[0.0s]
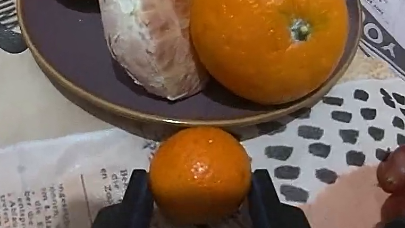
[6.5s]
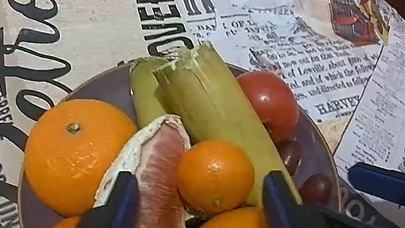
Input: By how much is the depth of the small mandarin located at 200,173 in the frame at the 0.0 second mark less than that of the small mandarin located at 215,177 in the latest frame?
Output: 1.2 inches
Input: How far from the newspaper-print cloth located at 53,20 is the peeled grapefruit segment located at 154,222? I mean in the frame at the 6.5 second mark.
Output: 9.7 inches
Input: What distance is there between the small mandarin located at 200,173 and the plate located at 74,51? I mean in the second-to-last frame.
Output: 3.2 inches
